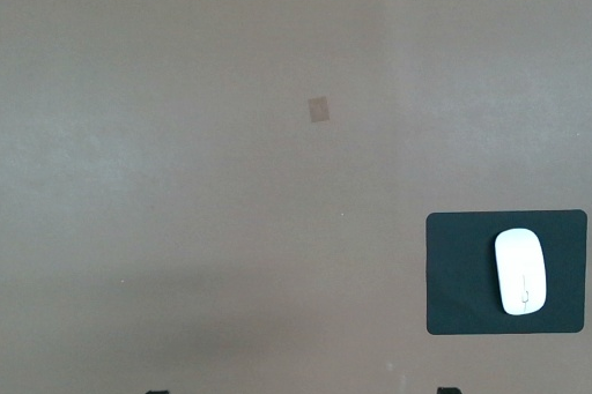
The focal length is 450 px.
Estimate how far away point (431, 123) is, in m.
0.564
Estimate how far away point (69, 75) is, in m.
0.572
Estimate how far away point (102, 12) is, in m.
0.561
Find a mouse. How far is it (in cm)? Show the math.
Position in the image: (519, 257)
Edge pixels: (516, 228), (526, 314)
Span in pixels = √((526 − 516)² + (314 − 228)²) = 87 px
Real span ≈ 11.0 cm
Distance from the camera = focal length × real span ÷ span in pixels = 450 × 11.0 ÷ 87 = 56.9 cm
